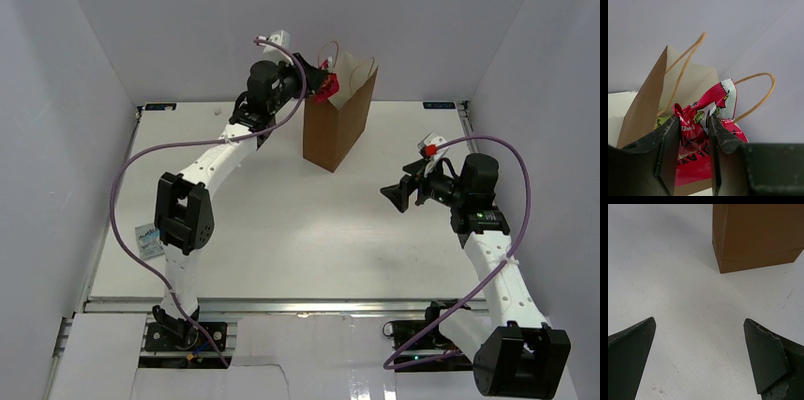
Tell me the distance from the viewpoint to the crumpled red packet at pixel (695, 161). Report lengths in mm. Roughly is fine.
=> Estimated at 148 millimetres.
So how far away from us is pixel (774, 16) in this picture in mm? Roughly is fine.
=> Close to 569 millimetres.
how far away is pixel (787, 74) from the camera in this shot
Report lengths in mm. Roughly is fine.
=> 599 millimetres, roughly.
Say how far pixel (787, 74) is from the crumpled red packet at pixel (695, 161). Report lengths in mm. Roughly is fine.
=> Around 565 millimetres.
